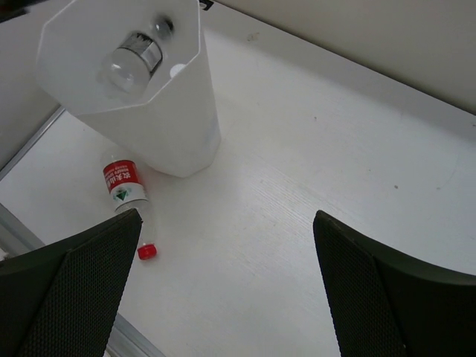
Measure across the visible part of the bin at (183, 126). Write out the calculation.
Real span: about 21.1 cm
Edges: (42, 88), (212, 88)
Apparent span = 212 - 42 = 170 px
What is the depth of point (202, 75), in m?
0.37
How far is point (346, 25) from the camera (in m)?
0.58
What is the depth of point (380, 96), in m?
0.61
